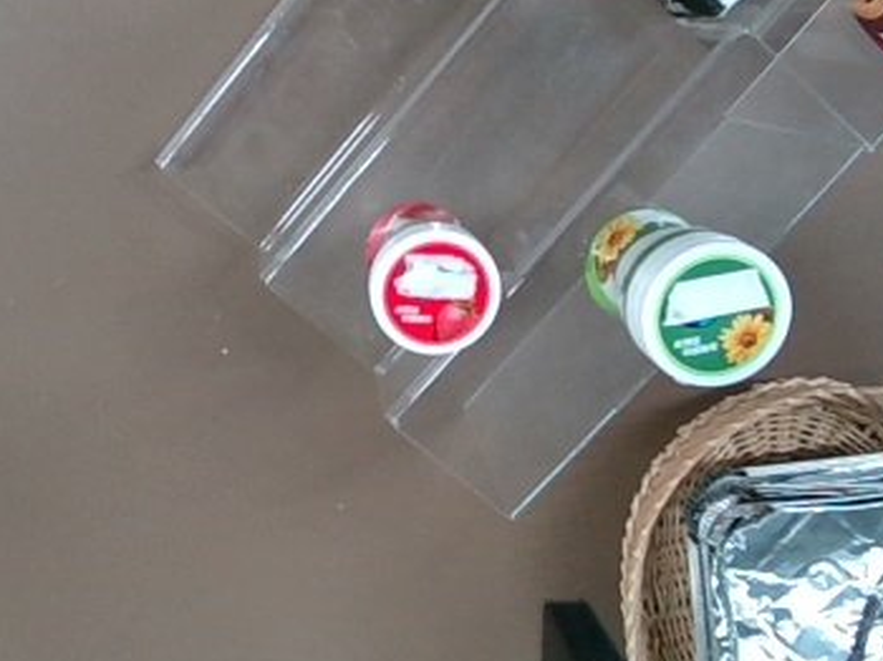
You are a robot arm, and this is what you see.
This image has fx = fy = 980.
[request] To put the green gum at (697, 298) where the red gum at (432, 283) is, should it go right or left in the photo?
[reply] Left.
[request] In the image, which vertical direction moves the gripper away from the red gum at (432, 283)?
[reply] Down.
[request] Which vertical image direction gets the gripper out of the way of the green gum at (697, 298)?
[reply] Down.
